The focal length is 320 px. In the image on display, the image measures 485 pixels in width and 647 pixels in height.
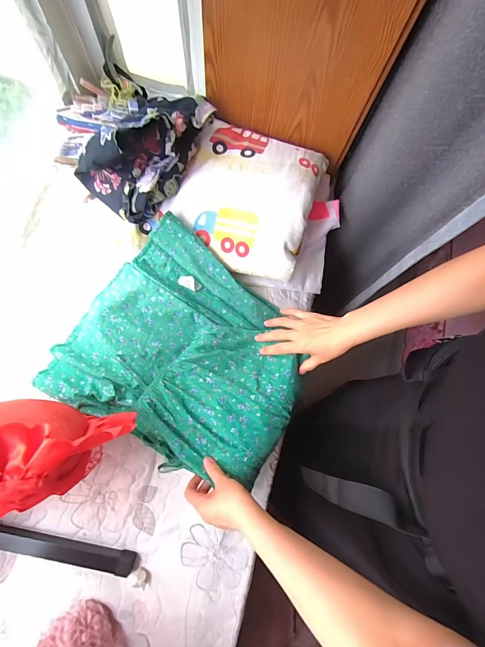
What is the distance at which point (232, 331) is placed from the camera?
59.6 cm

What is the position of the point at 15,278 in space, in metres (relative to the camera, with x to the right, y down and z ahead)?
(-0.442, -0.088, 0.625)

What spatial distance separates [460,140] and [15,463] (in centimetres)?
69.6

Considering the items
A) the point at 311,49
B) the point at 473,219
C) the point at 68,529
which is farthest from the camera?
the point at 68,529

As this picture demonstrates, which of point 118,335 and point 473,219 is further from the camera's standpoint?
point 118,335

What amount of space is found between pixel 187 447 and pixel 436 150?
602 millimetres

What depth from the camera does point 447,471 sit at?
0.806 feet

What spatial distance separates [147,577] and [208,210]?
0.63 m

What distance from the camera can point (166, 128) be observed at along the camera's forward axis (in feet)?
1.82

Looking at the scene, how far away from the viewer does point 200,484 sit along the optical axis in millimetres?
522

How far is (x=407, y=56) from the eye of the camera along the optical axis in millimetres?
483

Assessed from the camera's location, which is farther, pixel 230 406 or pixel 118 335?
pixel 118 335

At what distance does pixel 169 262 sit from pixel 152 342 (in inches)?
6.14

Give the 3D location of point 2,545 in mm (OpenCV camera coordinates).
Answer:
(-389, 360, 519)

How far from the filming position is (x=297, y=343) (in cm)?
54.2

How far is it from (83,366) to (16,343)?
0.17 meters

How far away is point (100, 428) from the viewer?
1.520 ft

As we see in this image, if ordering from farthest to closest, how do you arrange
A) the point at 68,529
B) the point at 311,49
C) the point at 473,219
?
1. the point at 68,529
2. the point at 311,49
3. the point at 473,219

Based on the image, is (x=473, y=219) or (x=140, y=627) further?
(x=140, y=627)

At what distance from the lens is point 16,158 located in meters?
0.67

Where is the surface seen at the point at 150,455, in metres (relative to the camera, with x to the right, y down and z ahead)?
(-0.161, 0.233, 0.565)

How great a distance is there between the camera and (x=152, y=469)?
56.1 cm

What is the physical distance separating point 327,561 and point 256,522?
3.77 inches
